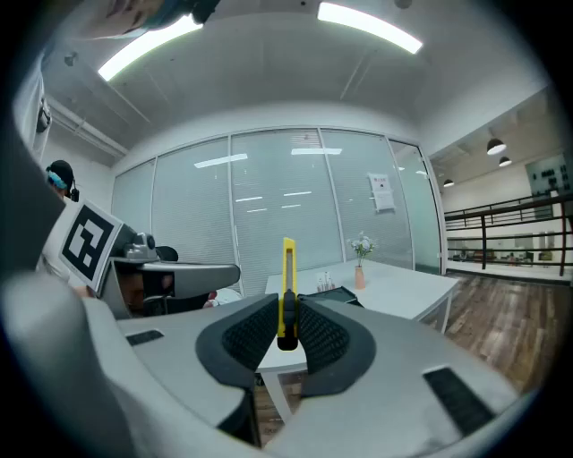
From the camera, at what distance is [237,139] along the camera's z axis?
1.458 metres

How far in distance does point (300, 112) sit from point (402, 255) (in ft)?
8.007

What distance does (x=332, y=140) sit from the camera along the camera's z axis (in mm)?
1538

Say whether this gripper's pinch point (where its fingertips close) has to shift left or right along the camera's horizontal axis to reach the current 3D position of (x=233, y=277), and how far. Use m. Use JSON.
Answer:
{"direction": "left", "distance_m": 0.055}

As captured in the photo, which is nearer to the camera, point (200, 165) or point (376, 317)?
point (376, 317)

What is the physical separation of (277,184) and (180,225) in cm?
123.0

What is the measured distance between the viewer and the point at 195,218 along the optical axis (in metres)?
1.355

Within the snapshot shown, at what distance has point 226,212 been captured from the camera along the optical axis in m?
1.382

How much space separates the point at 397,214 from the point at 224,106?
9.564 ft

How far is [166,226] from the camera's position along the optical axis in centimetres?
131.9

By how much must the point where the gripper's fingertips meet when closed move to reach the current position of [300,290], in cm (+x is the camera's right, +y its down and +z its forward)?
(10.4, 38.5, 76.0)

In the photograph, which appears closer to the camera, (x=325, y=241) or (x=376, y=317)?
(x=376, y=317)

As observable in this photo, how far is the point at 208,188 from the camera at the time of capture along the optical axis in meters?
1.392

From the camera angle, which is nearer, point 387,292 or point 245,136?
point 387,292

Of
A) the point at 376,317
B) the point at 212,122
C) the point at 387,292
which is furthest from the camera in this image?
the point at 212,122

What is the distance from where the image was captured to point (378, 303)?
513 mm

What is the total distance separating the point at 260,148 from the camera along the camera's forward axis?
4.806 feet

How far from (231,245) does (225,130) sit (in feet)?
4.895

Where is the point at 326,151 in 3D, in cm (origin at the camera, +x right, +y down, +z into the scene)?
(49.9, -92.7, 151.3)

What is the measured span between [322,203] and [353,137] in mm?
1137

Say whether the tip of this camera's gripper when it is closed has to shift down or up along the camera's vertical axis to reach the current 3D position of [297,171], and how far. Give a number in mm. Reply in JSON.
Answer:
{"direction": "up", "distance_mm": 678}

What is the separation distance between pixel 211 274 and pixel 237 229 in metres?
1.317

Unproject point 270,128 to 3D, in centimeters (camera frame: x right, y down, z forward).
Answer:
(-19.1, -122.6, 146.6)

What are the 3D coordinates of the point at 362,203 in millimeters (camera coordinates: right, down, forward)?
(919, -275, 1494)

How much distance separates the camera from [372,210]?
1499mm

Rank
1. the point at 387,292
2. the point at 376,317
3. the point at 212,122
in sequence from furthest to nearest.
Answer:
the point at 212,122, the point at 387,292, the point at 376,317

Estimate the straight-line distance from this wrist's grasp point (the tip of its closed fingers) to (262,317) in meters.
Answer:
0.028
